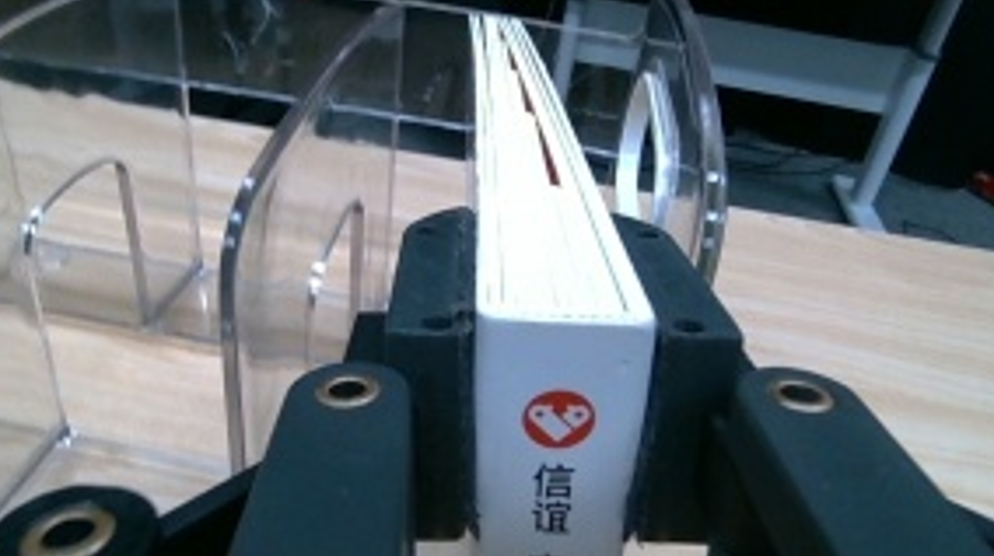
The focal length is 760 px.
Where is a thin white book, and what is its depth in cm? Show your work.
Pixel: (551, 305)
Opposite edges: (474, 342), (652, 342)
Apparent size = 652 - 474 = 178 px
Physical size: about 1.7 cm
Depth = focal length * physical size / apparent size = 760 * 1.7 / 178 = 7.3 cm
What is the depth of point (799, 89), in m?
1.645
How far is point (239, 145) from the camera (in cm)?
40.8
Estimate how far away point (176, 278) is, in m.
0.295
